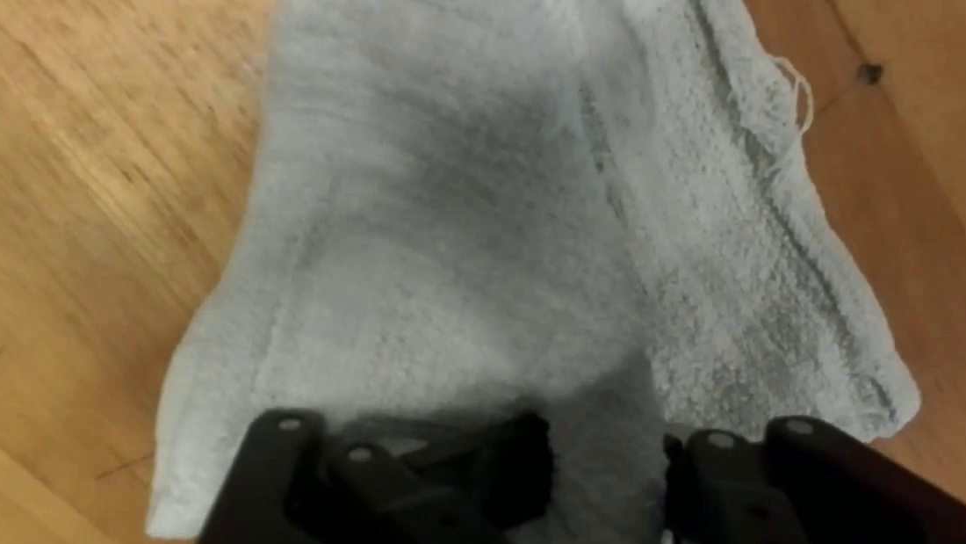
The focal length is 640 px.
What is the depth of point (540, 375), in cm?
14.3
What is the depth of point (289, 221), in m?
0.147
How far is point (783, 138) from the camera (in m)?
0.152
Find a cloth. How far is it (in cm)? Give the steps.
Position in the image: (540, 242)
Edge pixels: (226, 273), (859, 273)
Span in the image = 859 - 226 = 633 px
Actual span ≈ 15.4 cm
Depth = focal length × actual span / span in the image = 640 × 15.4 / 633 = 15.6 cm
